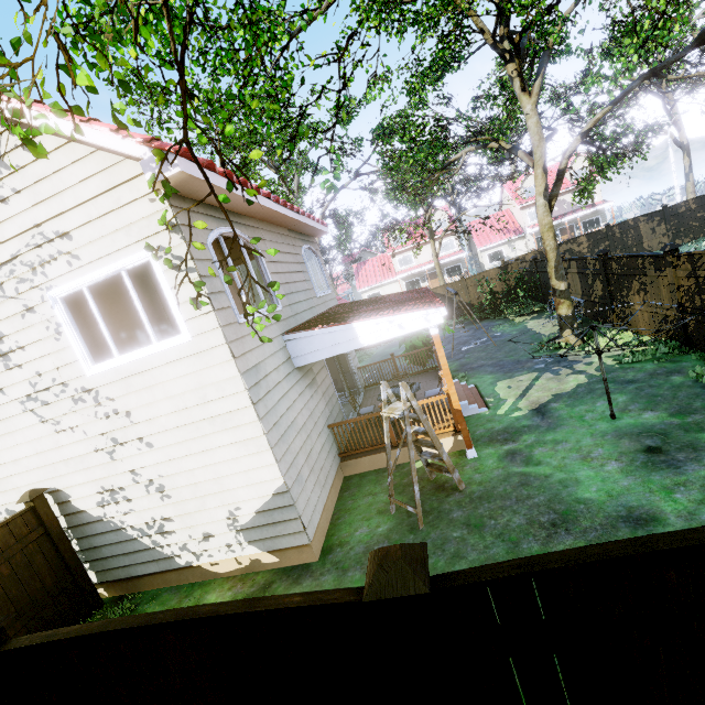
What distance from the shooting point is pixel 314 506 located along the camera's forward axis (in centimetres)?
626

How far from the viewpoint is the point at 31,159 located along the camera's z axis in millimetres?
4930

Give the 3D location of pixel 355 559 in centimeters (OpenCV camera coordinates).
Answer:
(4, 328, 561)

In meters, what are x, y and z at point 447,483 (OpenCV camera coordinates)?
(1.80, 2.47, 6.67)

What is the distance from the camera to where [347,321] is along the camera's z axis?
23.1 ft

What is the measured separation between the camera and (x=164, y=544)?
20.5 ft

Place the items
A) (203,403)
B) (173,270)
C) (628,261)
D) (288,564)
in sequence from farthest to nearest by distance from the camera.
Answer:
(628,261), (288,564), (203,403), (173,270)

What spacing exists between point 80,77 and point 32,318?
175 inches

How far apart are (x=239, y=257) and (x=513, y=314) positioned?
45.5ft

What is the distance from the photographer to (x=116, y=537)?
251 inches

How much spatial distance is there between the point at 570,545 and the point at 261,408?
465 cm

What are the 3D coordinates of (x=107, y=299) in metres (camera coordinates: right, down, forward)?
(-4.90, -1.07, 7.05)

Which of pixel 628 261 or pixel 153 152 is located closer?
pixel 153 152

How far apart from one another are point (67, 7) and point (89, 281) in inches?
181

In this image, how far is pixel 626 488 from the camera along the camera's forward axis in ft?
16.9

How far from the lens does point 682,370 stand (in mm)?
7672

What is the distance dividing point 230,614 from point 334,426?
5.84 m

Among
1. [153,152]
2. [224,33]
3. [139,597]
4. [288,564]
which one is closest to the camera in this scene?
[153,152]

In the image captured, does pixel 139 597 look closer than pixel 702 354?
Yes

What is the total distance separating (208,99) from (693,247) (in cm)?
2256

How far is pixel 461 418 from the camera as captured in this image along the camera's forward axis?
7.05m

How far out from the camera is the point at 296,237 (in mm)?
10203

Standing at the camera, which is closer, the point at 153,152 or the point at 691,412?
the point at 153,152
